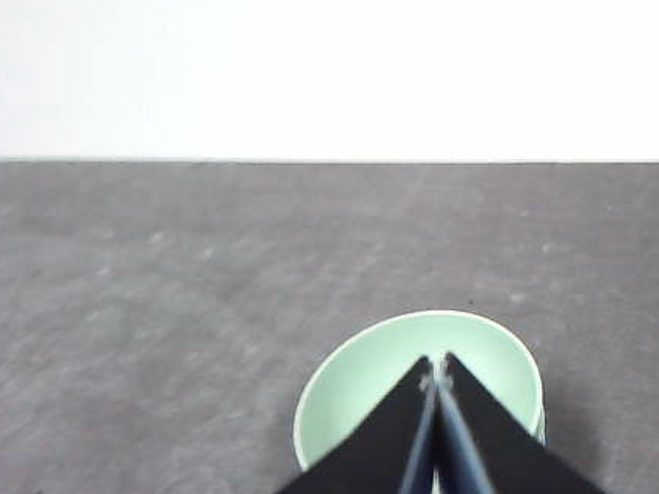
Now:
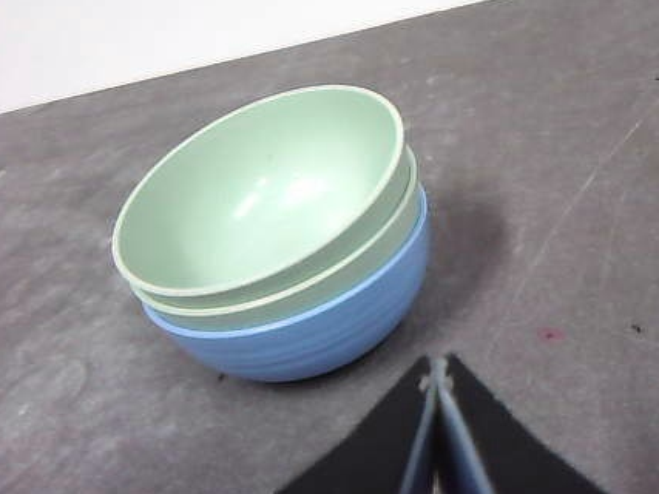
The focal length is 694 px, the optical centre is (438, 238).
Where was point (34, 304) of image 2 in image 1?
[188, 403]
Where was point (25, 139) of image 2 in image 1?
[178, 202]
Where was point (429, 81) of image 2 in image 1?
[545, 248]
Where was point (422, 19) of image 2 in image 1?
[543, 167]
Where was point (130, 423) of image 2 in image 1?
out of view
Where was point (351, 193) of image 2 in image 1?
hidden
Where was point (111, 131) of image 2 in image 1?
[256, 218]
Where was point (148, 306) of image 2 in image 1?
hidden
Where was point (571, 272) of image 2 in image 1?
out of view
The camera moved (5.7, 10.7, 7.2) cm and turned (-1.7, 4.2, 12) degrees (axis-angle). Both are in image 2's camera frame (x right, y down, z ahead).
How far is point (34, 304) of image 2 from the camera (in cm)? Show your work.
Match in image 1: (188, 403)
Lens distortion: small
Without the rotation = (188, 403) rotated by (1.7, -4.2, -12) degrees = (170, 440)
Parallax in x = 170 - 34 = 136 px
Pixels from centre = 170 - 438 = -268 px
Depth = (focal length * move right - pixels from centre * move ahead) / parallax = (694 * 5.7 - (-268) * 7.2) / 136 = (3955.8 - (-1929.6)) / 136 = 5885.4 / 136 = 43.3 cm
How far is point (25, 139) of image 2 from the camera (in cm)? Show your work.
Match in image 1: (178, 202)
Lens distortion: small
Without the rotation = (178, 202) rotated by (1.7, -4.2, -12) degrees = (114, 242)
Parallax in y = 242 - 139 = 103 px
Pixels from centre = 242 - 238 = 4 px
Depth = (focal length * move down - pixels from centre * move ahead) / parallax = (694 * 10.7 - 4 * 7.2) / 103 = (7425.8 - 28.8) / 103 = 7397 / 103 = 71.8 cm
